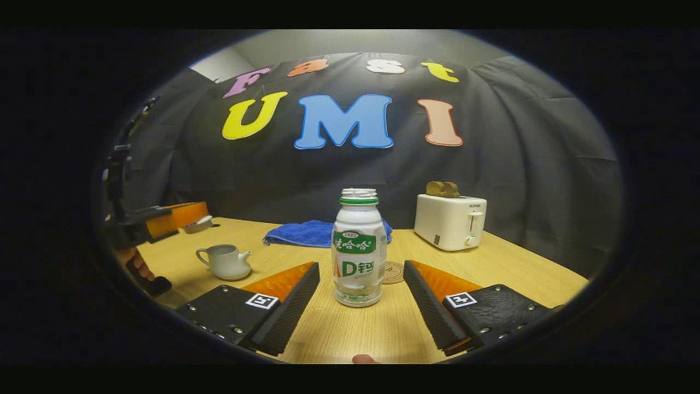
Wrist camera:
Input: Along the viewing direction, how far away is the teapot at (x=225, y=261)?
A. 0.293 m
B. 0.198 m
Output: B
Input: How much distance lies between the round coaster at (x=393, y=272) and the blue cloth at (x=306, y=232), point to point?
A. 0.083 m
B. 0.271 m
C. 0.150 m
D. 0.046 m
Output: B
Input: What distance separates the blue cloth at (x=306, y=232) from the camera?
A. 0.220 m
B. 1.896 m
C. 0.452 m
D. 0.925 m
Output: C
